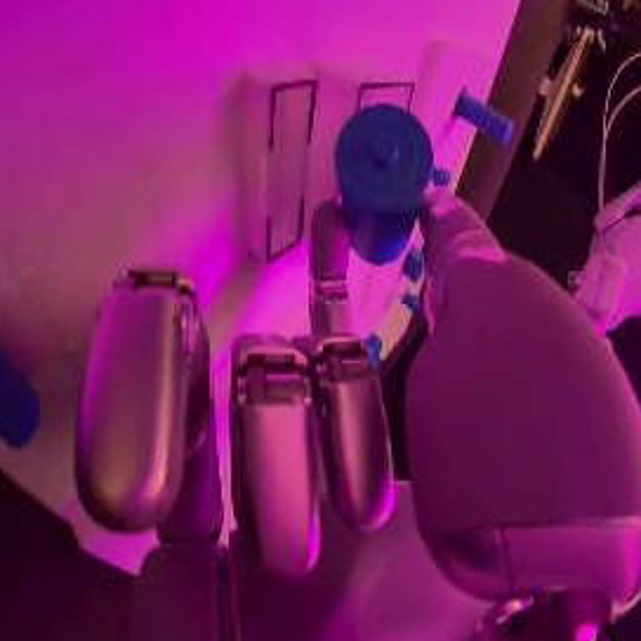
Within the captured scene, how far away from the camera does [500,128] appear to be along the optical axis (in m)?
0.17

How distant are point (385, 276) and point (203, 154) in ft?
0.63

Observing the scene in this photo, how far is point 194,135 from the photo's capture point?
85 mm

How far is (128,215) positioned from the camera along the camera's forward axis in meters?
0.08

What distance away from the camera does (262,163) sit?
9.7 centimetres

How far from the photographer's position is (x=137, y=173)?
0.08m

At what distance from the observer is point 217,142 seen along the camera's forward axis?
9.2cm

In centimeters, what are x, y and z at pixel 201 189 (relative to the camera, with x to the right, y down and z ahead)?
(-3.9, -3.3, 9.7)

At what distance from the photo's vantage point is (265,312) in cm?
15.4

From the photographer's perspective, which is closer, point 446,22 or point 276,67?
point 276,67

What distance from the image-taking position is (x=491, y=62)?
209mm

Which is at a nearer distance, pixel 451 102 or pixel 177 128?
pixel 177 128

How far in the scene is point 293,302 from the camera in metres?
0.17

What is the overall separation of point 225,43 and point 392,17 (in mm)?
80

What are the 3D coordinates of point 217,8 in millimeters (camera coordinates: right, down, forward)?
(-31, -65, 68)

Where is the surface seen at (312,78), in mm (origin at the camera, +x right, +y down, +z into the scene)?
(-5, -60, 89)

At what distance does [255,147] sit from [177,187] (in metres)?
0.03

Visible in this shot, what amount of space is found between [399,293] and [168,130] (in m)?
0.27

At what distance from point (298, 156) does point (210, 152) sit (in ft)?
0.10

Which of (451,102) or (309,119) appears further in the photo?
(451,102)

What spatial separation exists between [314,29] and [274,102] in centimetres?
3.1
